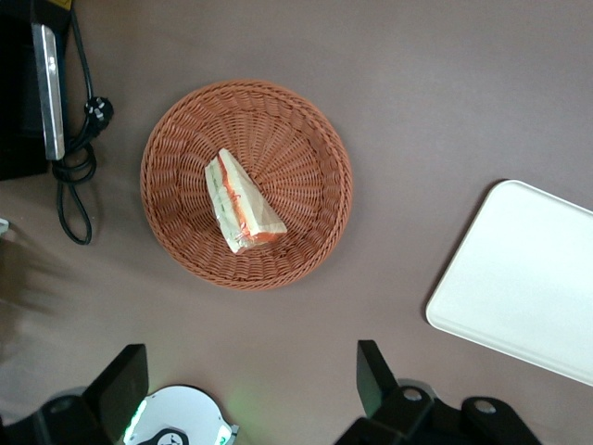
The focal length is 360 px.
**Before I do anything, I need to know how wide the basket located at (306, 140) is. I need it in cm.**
Around 29.1 centimeters across.

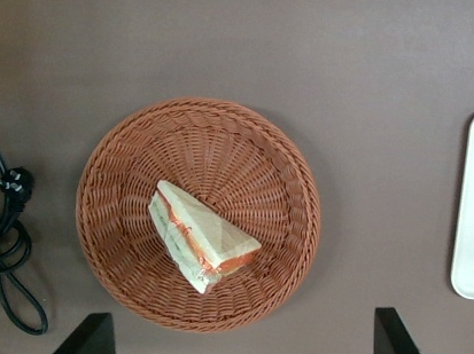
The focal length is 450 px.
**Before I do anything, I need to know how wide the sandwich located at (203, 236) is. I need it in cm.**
Around 7.8 centimeters across.

